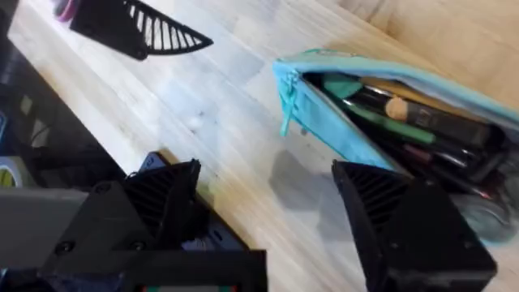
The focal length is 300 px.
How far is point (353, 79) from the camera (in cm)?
28.4
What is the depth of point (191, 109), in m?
0.406
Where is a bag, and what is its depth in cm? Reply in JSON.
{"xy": [389, 122], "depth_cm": 27.4}
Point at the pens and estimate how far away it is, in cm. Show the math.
Position in the image: (405, 113)
Endpoints: (434, 132), (441, 110)
Span in pixels = √((441 - 434)² + (132 - 110)²) = 23 px
True span ≈ 2.0 cm
Distance from the camera = focal length · true span / span in pixels = 300 · 2.0 / 23 = 26.1 cm
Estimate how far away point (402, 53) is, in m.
0.295
